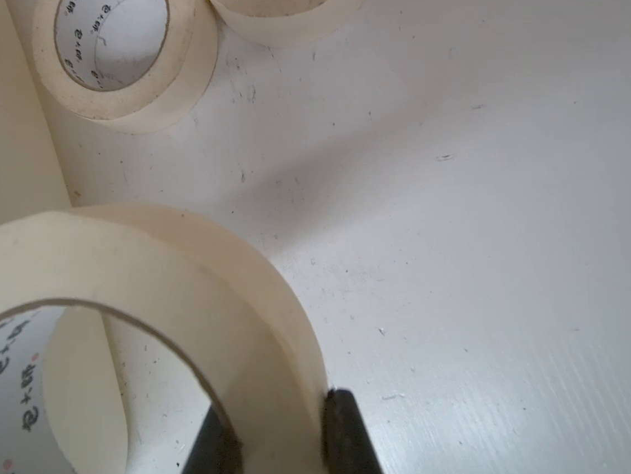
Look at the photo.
<question>What depth does the camera see the point at (303, 238) at?
A) 7.0 cm
B) 23.9 cm
C) 12.9 cm</question>
<answer>B</answer>
<question>What depth does the camera see the held roll at pixel (89, 275) at?
A) 4.4 cm
B) 7.6 cm</question>
<answer>B</answer>
<question>What depth does the camera see the point at (550, 90) at?
A) 32.4 cm
B) 23.0 cm
C) 45.4 cm
D) 16.4 cm</question>
<answer>B</answer>
<question>What depth does the camera see the point at (464, 337) at?
A) 13.0 cm
B) 42.5 cm
C) 23.5 cm</question>
<answer>C</answer>
<question>What depth does the camera see the point at (587, 412) at?
A) 40.3 cm
B) 23.2 cm</question>
<answer>B</answer>
<question>What depth does the camera see the point at (398, 126) at?
A) 23.5 cm
B) 13.4 cm
C) 41.2 cm</question>
<answer>A</answer>
<question>In the actual world, the point at (587, 412) is how far from the held roll at pixel (89, 275)?
A) 7.5 cm
B) 14.1 cm
C) 26.3 cm</question>
<answer>C</answer>
<question>What distance is the point at (244, 108) from the camera at?
A) 228.6 cm
B) 50.9 cm
C) 24.0 cm
D) 107.9 cm</question>
<answer>C</answer>
